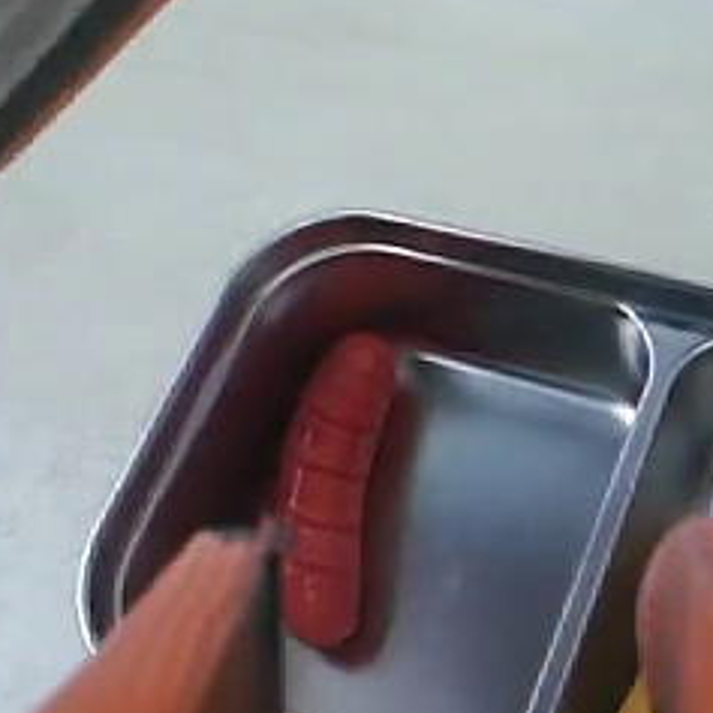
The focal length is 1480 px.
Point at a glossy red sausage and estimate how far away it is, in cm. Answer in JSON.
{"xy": [341, 419], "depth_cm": 44.3}
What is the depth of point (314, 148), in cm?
53.5
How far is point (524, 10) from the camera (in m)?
0.546
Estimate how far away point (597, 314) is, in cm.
41.6
